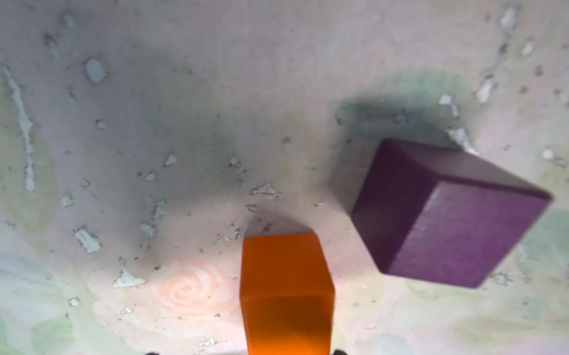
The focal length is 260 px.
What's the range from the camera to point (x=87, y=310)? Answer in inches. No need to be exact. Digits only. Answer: 4
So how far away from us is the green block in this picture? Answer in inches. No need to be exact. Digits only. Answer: Not in this picture.
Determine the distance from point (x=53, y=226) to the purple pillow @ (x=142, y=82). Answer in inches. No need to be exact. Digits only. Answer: Not in frame.
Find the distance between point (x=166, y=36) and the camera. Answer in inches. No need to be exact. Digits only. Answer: 3
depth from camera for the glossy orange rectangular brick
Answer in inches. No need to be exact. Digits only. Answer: 3
